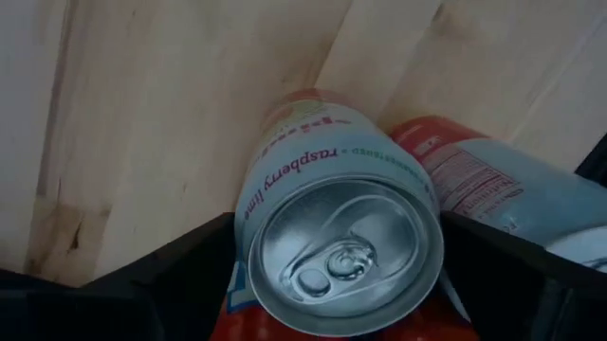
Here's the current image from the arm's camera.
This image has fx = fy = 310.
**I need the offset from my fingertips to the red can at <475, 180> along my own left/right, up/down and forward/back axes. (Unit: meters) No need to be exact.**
Right 0.05 meters, up 0.01 meters, forward 0.01 meters

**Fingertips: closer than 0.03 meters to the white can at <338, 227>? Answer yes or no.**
Yes

